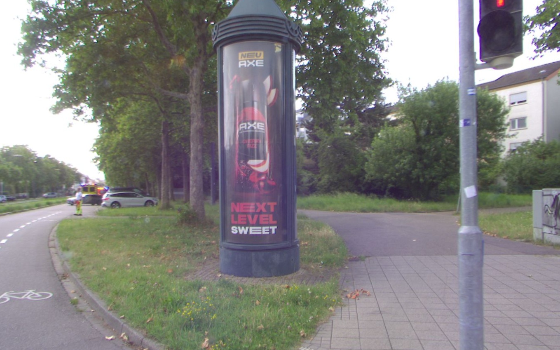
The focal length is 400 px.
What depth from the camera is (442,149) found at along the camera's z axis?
27087 mm

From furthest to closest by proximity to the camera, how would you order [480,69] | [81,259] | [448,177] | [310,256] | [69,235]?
1. [448,177]
2. [69,235]
3. [310,256]
4. [81,259]
5. [480,69]

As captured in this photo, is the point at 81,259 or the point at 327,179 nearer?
the point at 81,259

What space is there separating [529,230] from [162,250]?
11.0 metres

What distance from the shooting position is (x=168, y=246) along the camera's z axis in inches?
390

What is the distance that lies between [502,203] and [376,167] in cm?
866

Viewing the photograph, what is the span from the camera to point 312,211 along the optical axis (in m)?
24.7

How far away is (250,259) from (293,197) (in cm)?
132

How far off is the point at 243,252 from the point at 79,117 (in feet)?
55.1

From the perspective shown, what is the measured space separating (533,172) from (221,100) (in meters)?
37.5

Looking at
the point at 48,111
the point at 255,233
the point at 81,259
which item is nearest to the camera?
the point at 255,233

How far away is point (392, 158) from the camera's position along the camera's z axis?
30.6 meters

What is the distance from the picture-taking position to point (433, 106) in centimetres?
2641

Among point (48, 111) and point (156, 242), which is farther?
point (48, 111)

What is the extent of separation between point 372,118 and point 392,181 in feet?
54.6

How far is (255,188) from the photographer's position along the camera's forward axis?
278 inches

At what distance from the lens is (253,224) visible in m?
7.07

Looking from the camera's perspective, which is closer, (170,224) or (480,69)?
(480,69)

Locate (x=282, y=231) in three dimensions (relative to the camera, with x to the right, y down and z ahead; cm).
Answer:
(5, 95, 714)

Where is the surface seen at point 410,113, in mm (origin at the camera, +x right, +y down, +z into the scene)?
(8303, -3733, 26180)

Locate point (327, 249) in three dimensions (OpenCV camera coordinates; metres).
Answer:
(1.21, 1.83, 10.36)

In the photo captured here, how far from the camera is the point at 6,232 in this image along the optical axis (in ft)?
48.2

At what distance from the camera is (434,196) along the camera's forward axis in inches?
1218
